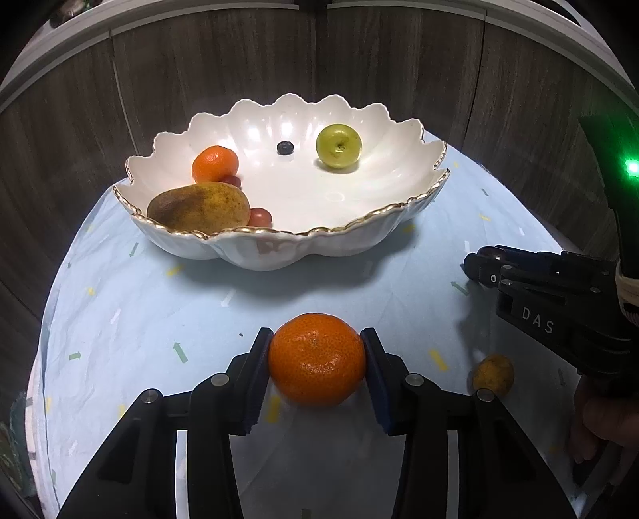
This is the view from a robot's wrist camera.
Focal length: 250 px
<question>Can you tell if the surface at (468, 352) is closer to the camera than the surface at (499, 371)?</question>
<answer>No</answer>
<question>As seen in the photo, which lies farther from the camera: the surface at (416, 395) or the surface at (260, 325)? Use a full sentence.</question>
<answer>Checking the surface at (416, 395) against the surface at (260, 325), the farther from the camera turns out to be the surface at (260, 325).</answer>
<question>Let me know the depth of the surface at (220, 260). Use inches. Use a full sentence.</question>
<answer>The camera depth at the surface at (220, 260) is 6.8 in.</answer>
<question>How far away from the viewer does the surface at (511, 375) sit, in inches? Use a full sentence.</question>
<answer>The range from the camera to the surface at (511, 375) is 3.8 in.</answer>
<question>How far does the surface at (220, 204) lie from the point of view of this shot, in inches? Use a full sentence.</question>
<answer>The surface at (220, 204) sits 5.2 in from the camera.</answer>
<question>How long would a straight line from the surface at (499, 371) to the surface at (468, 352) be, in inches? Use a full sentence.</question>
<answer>The Euclidean distance from the surface at (499, 371) to the surface at (468, 352) measures 1.1 in.</answer>
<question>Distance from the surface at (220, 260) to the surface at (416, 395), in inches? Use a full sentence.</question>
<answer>As the crow flies, the surface at (416, 395) to the surface at (220, 260) is 6.1 in.</answer>
